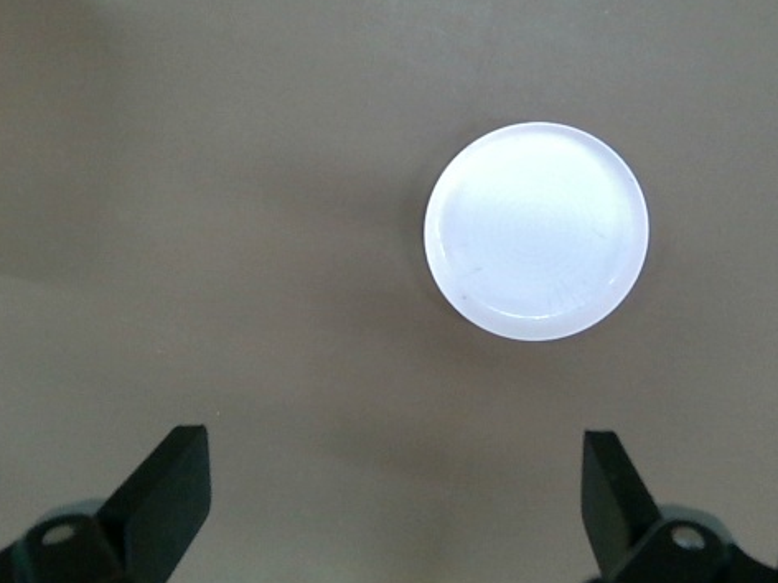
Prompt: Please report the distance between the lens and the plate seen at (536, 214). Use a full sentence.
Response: The distance from the camera to the plate seen at (536, 214) is 53.7 centimeters.

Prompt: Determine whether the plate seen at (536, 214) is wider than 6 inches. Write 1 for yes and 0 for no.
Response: 1

